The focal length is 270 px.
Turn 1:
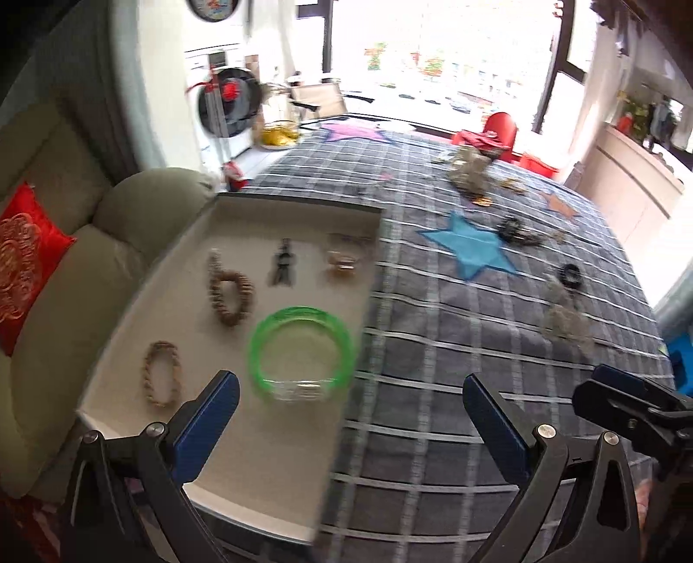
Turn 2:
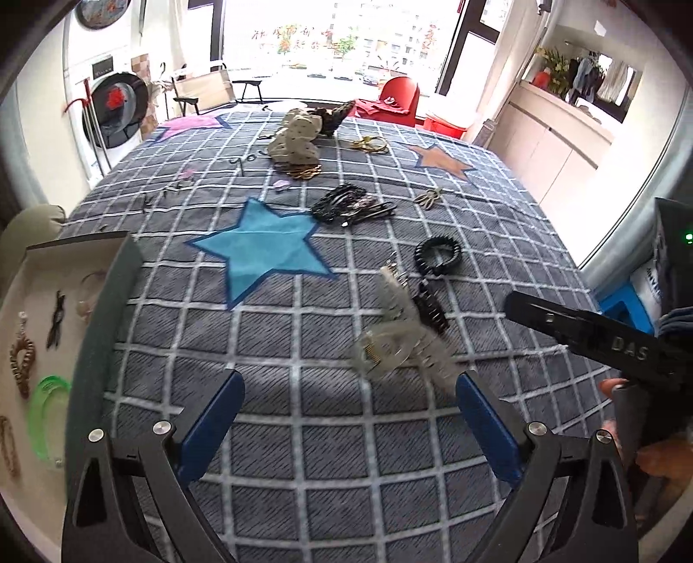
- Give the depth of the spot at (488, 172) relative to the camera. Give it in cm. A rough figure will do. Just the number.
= 42
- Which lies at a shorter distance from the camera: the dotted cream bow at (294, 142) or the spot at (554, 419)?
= spot at (554, 419)
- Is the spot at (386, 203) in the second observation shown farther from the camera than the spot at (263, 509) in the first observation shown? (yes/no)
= Yes
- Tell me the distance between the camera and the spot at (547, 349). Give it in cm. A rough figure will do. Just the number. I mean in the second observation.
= 21
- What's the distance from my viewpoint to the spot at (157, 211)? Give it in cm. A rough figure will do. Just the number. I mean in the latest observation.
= 22
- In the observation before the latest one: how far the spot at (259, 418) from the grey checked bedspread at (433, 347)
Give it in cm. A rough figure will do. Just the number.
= 15
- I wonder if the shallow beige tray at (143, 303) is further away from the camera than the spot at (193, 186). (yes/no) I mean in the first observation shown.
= No
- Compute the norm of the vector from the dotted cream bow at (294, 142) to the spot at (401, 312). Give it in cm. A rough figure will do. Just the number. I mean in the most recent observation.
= 25
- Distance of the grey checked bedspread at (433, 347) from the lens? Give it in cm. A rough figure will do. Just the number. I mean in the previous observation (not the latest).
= 21
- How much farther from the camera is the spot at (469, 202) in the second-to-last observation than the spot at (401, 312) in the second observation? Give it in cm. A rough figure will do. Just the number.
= 19
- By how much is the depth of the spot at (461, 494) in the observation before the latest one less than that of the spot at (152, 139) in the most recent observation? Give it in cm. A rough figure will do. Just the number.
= 20
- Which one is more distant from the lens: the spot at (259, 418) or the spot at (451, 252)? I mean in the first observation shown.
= spot at (451, 252)
